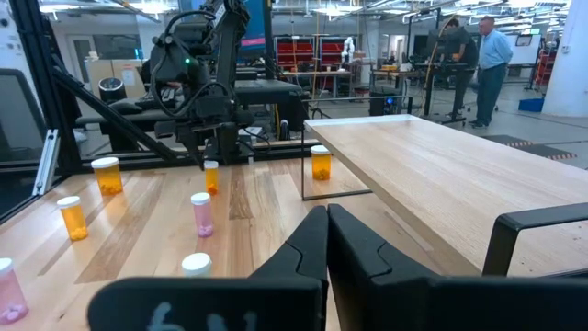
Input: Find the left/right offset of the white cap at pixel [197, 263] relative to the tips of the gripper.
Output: Maybe 10.8 cm left.
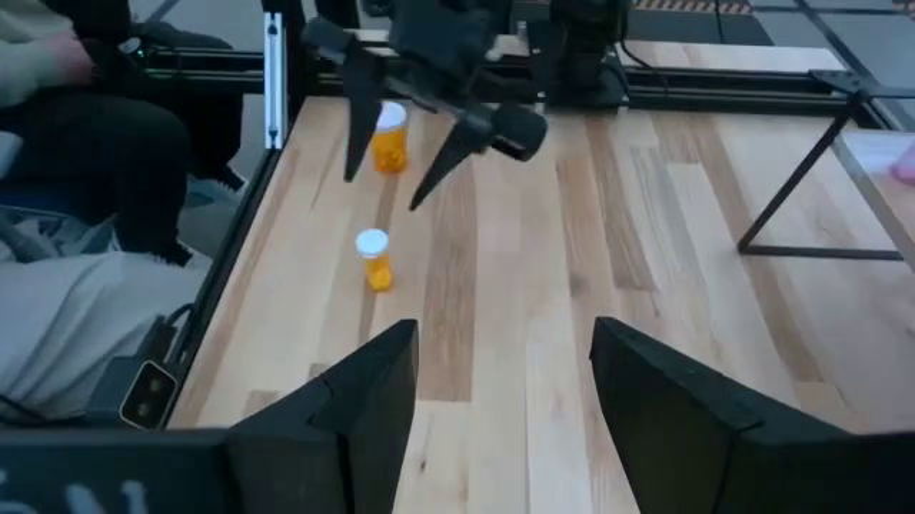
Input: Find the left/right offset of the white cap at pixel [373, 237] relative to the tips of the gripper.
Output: Maybe 8.7 cm left.
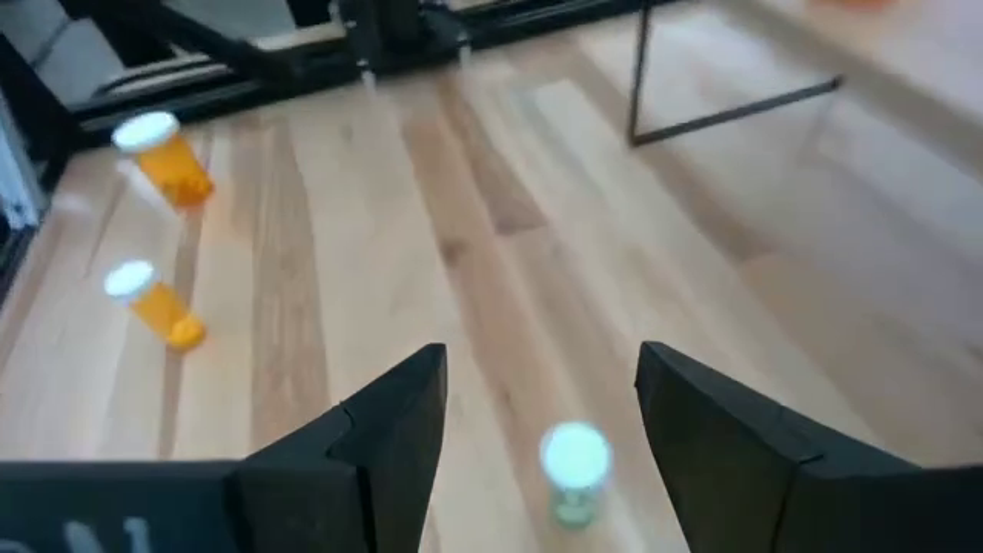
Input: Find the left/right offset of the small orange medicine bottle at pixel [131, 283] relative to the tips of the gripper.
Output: Maybe 22.3 cm left.
